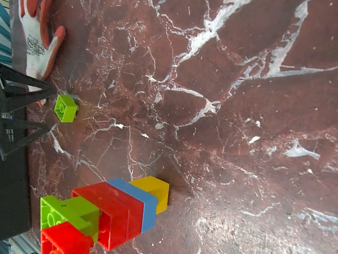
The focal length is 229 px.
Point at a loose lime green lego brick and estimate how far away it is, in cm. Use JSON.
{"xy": [66, 108], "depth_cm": 37.4}
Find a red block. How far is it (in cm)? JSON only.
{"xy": [111, 208], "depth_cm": 20.3}
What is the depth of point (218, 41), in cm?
22.7
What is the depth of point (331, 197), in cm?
18.1
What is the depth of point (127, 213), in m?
0.207
